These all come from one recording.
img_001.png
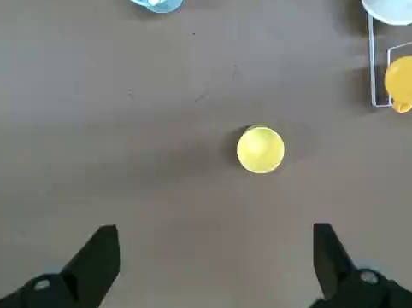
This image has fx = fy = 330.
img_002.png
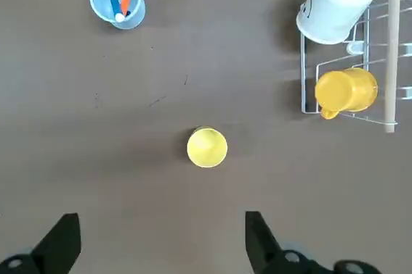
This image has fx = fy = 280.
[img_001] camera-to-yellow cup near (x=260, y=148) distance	54.3 centimeters
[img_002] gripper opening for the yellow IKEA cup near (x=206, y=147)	7.9 centimeters
